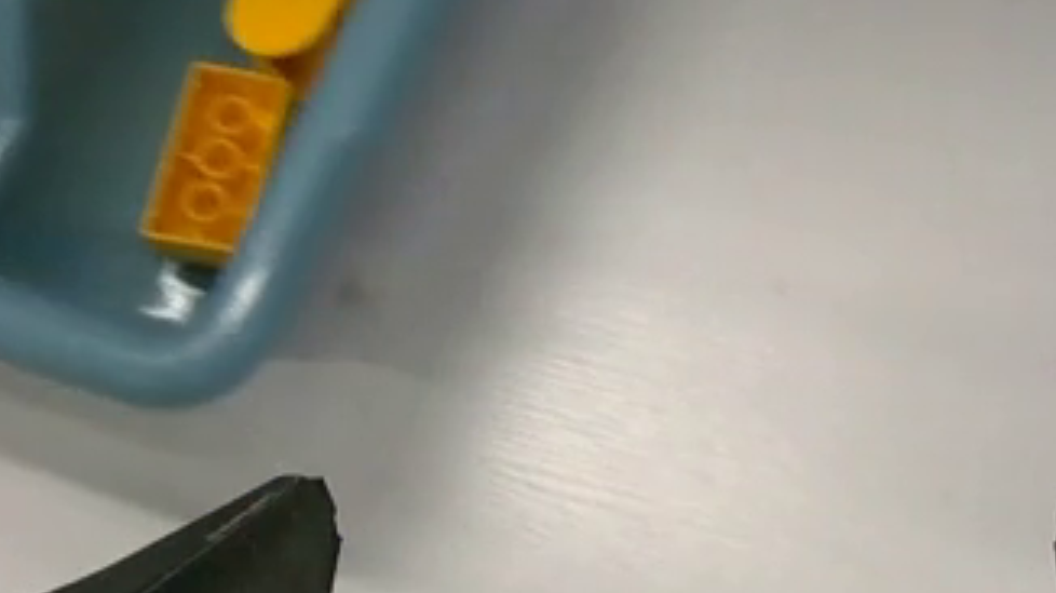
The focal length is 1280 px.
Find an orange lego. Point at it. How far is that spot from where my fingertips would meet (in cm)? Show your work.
Where the fingertips would meet: pixel (688, 507), depth ≈ 14.9 cm
Orange lego: pixel (221, 140), depth ≈ 41.1 cm
Forward = object depth − fingertip depth = 41.1 − 14.9 = 26.2 cm
Right of the fingertips ≈ -15.0 cm
Down from the fingertips ≈ -8.1 cm
Straight-line distance = √(forward² + right² + down²) = √(26.2² + (-15.0)² + (-8.1)²) = 31.3 cm
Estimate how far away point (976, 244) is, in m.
0.406
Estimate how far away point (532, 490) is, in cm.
39.1
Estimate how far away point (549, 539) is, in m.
0.385
